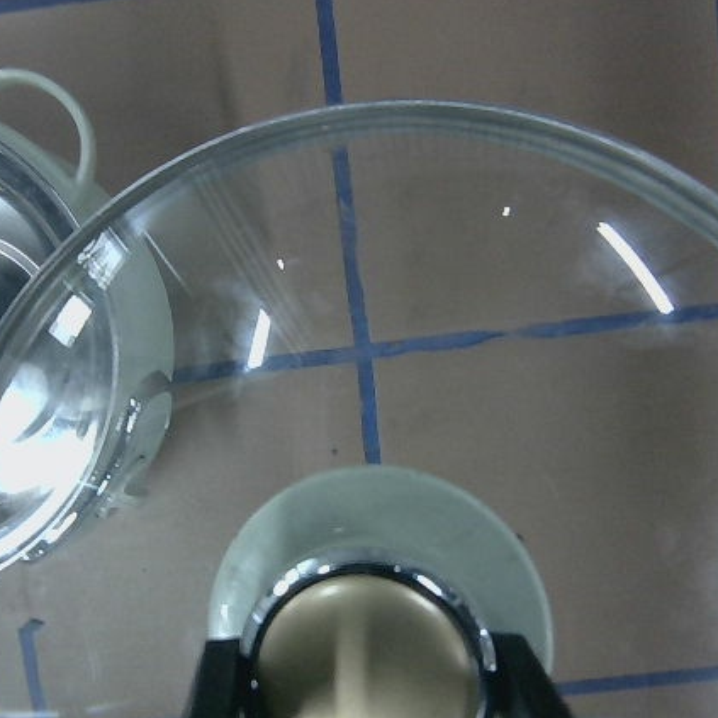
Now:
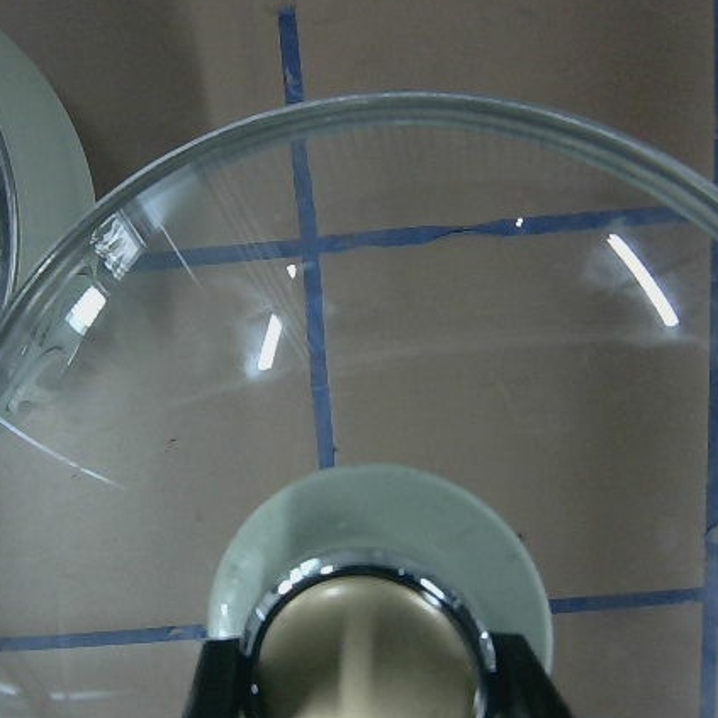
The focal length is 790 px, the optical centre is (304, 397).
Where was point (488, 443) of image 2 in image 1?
[537, 534]
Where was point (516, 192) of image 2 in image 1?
[554, 301]
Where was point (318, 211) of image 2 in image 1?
[372, 323]
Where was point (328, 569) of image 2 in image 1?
moved
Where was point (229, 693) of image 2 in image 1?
on the gripper
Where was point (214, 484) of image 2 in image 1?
hidden
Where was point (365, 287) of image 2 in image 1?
[417, 391]
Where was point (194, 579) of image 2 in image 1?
hidden
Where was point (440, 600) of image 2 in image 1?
moved
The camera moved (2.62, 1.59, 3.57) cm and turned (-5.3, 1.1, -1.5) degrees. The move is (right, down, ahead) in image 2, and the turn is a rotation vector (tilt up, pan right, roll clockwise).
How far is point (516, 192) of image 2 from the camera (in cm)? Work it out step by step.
In image 1: (554, 301)
Lens distortion: small
Without the rotation = (554, 301) rotated by (5.3, -1.1, 1.5) degrees = (544, 233)
Disparity in y = 233 − 192 = 41 px
Pixels from centre = 233 − 397 = -164 px
Depth = (focal length × move down − pixels from centre × move ahead) / disparity = (790 × 1.59 − (-164) × 3.57) / 41 = (1256.1 − (-585.48)) / 41 = 1841.58 / 41 = 44.9 cm
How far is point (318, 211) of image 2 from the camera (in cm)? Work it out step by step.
In image 1: (372, 323)
Lens distortion: small
Without the rotation = (372, 323) rotated by (5.3, -1.1, 1.5) degrees = (360, 250)
Disparity in x = 360 − 318 = 42 px
Pixels from centre = 360 − 304 = 56 px
Depth = (focal length × move right − pixels from centre × move ahead) / disparity = (790 × 2.62 − 56 × 3.57) / 42 = (2069.8 − 199.92) / 42 = 1869.88 / 42 = 44.5 cm
